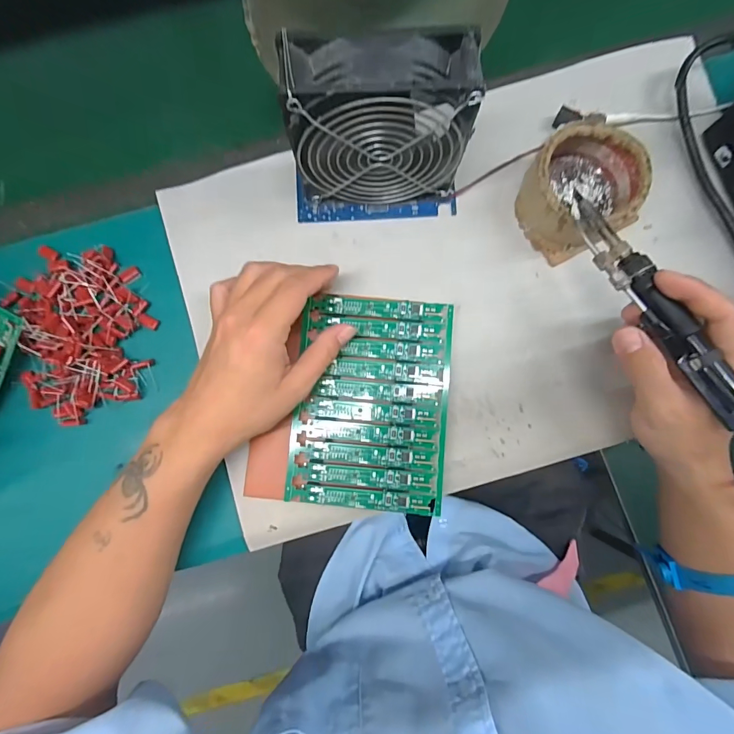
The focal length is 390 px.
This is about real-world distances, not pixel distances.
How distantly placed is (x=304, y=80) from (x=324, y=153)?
1.81 inches

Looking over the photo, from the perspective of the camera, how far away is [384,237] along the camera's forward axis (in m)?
0.337

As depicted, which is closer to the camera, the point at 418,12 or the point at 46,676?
the point at 46,676

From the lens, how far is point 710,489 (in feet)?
0.898

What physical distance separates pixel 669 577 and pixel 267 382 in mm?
358

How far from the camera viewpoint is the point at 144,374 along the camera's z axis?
326 millimetres

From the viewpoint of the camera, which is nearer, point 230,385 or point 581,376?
point 230,385

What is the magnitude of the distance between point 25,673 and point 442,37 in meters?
0.467

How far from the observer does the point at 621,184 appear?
12.86 inches

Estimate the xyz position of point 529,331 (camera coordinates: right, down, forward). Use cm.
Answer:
(13.6, -3.0, 32.9)

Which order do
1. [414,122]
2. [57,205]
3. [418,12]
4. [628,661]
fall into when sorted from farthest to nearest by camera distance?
[57,205]
[418,12]
[628,661]
[414,122]

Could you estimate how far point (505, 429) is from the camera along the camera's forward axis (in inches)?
12.66

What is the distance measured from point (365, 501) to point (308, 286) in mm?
167

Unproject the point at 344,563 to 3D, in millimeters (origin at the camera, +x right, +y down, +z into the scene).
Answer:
(-27, 231, 461)

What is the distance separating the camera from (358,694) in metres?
0.314

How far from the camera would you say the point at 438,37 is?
0.747ft

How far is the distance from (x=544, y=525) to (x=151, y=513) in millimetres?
422

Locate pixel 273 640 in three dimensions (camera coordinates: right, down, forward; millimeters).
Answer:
(-150, 436, 627)

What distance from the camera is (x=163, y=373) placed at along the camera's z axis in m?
0.329

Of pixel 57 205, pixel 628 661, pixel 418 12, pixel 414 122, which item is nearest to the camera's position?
pixel 414 122

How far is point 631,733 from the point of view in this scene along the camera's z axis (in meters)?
0.230

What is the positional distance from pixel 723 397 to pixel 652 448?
2.29 inches

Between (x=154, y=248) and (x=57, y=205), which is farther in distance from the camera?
(x=57, y=205)
